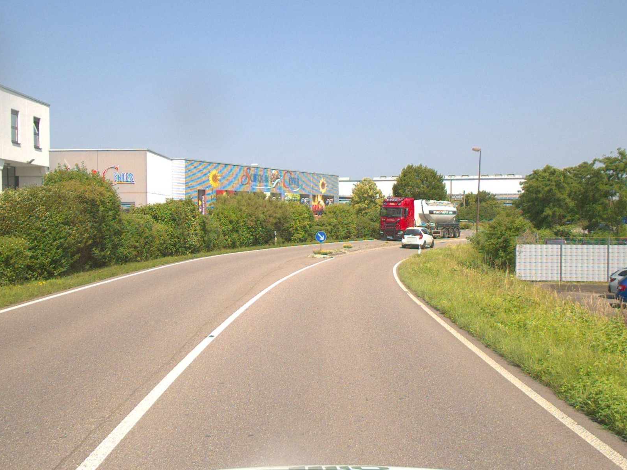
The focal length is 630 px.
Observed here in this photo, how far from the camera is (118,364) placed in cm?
715

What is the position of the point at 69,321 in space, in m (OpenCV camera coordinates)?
(-3.93, 1.33, 10.13)

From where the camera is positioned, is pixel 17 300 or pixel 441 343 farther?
pixel 17 300

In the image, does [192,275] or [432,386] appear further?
[192,275]

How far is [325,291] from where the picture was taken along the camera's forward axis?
53.3ft

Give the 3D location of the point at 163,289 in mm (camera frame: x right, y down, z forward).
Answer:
(-3717, 1282, 15651)

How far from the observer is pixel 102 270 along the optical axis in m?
19.9

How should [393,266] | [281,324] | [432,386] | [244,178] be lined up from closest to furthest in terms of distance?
1. [432,386]
2. [281,324]
3. [393,266]
4. [244,178]

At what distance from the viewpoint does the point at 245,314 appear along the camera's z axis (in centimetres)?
1150

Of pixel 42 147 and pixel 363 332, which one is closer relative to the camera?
pixel 363 332

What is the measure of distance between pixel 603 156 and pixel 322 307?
61.8 m

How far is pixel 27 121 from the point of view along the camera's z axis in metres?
44.2

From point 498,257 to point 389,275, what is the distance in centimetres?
1860

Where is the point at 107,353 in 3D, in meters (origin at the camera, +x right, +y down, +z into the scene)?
(-2.53, 1.38, 7.72)

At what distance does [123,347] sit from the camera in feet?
26.6

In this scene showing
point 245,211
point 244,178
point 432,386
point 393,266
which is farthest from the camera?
point 244,178

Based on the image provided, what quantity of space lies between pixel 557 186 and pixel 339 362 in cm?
6000

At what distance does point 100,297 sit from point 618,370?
10.4 meters

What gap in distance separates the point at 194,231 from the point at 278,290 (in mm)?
16260

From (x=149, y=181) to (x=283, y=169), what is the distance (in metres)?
23.3

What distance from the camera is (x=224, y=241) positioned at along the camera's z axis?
3734 cm

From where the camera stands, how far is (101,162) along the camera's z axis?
157ft

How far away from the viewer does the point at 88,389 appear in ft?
19.7
